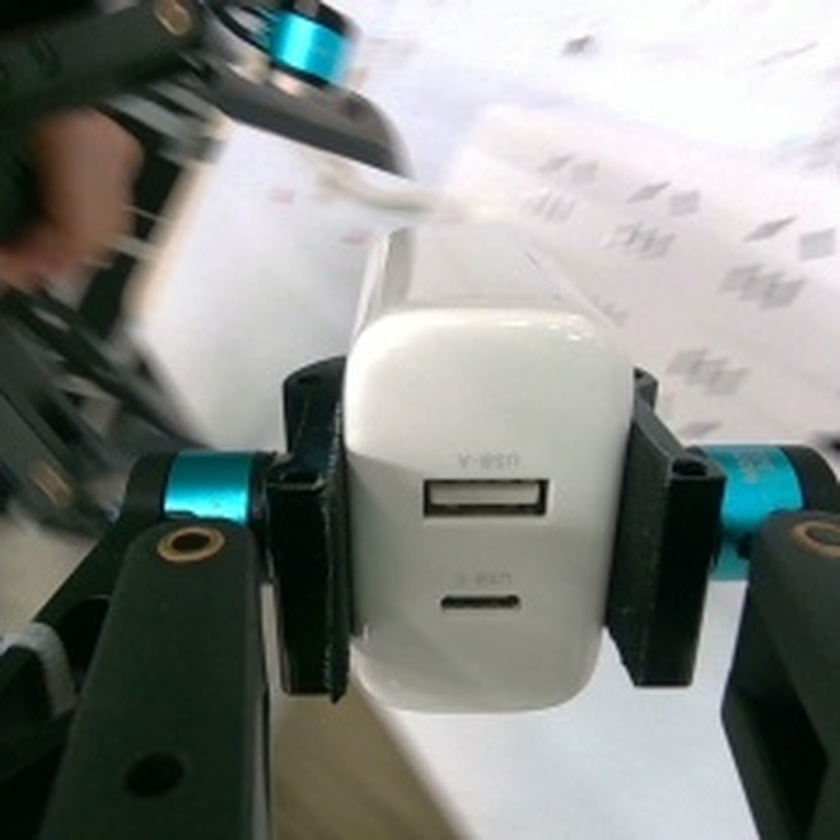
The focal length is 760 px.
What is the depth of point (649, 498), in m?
0.09
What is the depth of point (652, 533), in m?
0.09
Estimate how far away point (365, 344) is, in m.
0.09
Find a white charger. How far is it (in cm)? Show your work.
Position in the image: (488, 390)
Opposite edges: (348, 467), (621, 467)
Size in the image = 621 - 348 = 273 px
Real size ≈ 3.2 cm
Distance = focal length · real size / size in the image = 760 · 3.2 / 273 = 8.9 cm
